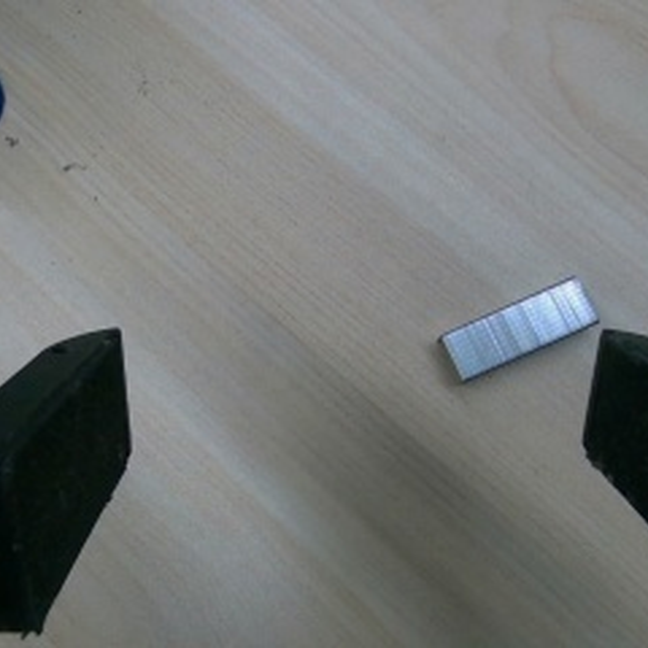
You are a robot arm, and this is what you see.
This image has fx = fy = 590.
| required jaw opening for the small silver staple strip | 12 millimetres. |
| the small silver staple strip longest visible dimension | 36 millimetres. |
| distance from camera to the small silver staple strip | 140 millimetres. |
